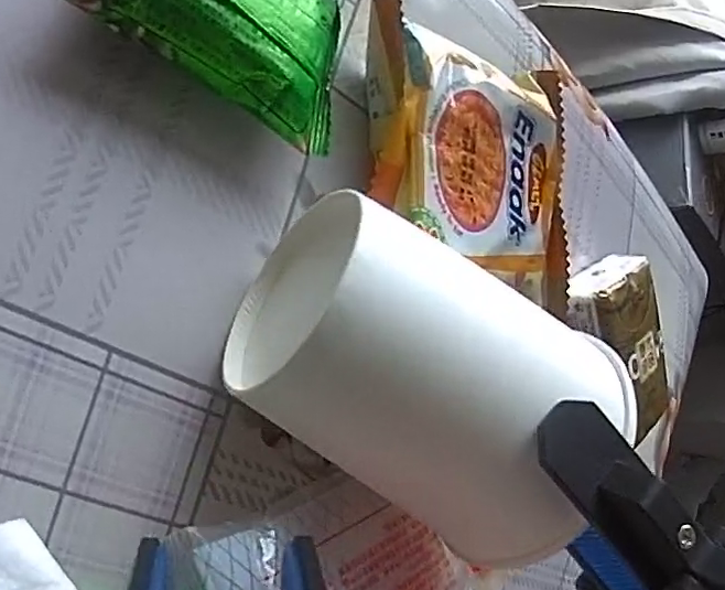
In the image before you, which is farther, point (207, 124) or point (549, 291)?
point (549, 291)

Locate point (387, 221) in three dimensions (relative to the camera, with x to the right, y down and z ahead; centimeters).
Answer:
(0.6, -1.6, 14.7)

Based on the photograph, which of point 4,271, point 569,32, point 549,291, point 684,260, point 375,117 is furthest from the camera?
point 569,32

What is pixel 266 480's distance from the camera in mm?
175

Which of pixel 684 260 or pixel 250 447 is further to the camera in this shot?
pixel 684 260

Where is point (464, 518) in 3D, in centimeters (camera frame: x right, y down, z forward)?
(2.5, 5.1, 15.2)

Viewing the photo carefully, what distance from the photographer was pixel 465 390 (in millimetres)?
142

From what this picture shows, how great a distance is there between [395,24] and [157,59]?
7.3 centimetres

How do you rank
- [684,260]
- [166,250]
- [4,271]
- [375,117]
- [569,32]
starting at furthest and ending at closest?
1. [569,32]
2. [684,260]
3. [375,117]
4. [166,250]
5. [4,271]

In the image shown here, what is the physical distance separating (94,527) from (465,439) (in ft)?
0.283

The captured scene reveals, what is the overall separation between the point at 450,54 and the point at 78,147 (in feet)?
0.394

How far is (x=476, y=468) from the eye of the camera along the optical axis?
145mm

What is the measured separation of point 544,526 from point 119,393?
0.105m

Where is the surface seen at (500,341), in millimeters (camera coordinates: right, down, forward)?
(30, 9, 147)

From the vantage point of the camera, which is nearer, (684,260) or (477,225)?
(477,225)

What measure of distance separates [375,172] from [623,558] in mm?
123

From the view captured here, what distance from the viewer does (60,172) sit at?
14.1 cm

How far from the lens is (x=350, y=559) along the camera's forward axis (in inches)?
7.45

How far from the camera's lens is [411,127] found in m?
0.192

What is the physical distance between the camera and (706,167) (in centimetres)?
70.9

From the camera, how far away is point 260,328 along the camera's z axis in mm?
158

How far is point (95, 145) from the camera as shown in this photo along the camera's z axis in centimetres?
14.7

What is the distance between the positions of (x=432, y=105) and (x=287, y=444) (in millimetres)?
107
